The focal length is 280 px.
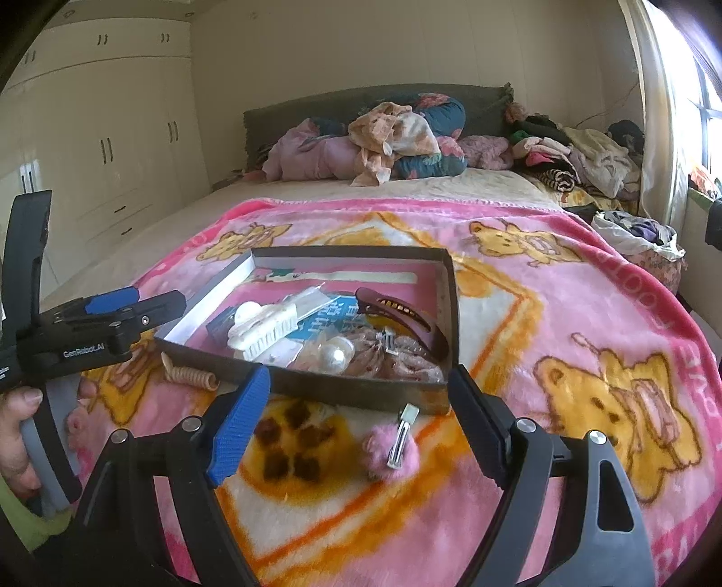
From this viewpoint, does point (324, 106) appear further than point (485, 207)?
Yes

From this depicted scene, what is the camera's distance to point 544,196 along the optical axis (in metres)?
0.799

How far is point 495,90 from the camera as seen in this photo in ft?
4.603

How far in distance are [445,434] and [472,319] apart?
14.2 cm

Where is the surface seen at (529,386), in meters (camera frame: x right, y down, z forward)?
(0.141, 0.074, 0.190)

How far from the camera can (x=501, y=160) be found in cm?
133.3

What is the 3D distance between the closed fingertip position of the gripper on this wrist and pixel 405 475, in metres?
0.073

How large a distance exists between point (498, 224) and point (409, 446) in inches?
19.89

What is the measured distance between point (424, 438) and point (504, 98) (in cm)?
214.5

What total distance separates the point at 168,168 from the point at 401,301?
2803mm

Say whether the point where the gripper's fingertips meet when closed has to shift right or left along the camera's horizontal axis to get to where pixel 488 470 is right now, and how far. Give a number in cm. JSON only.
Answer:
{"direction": "right", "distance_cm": 3.8}

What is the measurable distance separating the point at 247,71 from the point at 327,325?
2.779 meters

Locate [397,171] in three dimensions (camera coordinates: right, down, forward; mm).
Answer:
(169, -540, 1106)

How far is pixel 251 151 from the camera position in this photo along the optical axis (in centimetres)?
204.5

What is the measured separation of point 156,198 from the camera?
6.327 feet

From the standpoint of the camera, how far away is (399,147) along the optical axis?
105.6 cm

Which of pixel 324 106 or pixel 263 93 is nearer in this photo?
pixel 324 106

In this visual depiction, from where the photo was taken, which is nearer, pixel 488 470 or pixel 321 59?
pixel 488 470

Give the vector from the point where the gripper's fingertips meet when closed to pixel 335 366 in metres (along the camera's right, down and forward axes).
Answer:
(-0.018, 0.015, 0.069)

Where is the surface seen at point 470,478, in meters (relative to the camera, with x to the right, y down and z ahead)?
(0.073, 0.118, 0.141)

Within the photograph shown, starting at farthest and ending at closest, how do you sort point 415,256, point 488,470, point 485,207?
1. point 485,207
2. point 415,256
3. point 488,470

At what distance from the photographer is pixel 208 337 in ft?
0.959

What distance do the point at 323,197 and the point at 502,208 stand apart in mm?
602

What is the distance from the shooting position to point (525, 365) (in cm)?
20.8

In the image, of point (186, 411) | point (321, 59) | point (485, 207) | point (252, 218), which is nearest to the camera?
point (186, 411)

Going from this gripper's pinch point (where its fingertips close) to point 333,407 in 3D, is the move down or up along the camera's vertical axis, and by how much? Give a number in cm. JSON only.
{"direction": "down", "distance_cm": 5.0}

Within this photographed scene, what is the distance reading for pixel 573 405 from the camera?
0.529ft
